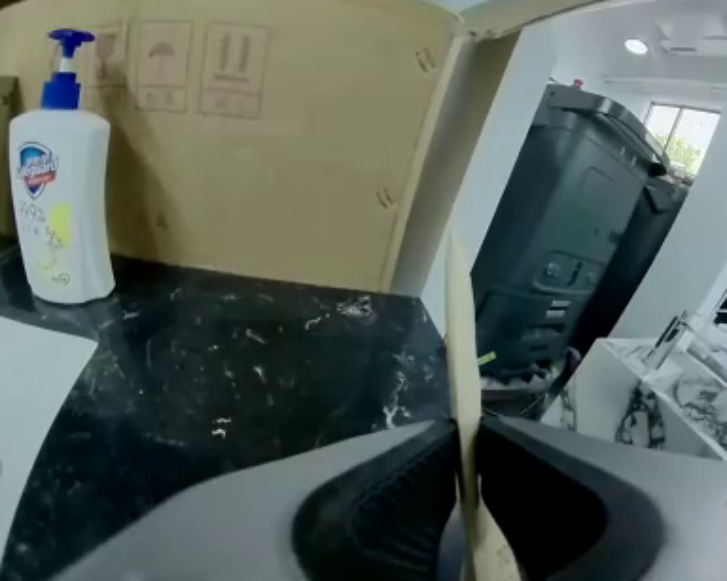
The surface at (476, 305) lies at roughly 78.1 centimetres from the camera.
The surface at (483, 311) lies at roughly 76.6 centimetres from the camera.
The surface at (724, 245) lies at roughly 41.7 centimetres from the camera.
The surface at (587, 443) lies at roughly 6.5 centimetres from the camera.
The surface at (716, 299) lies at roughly 49.1 centimetres from the camera.
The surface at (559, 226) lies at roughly 62.5 centimetres from the camera.
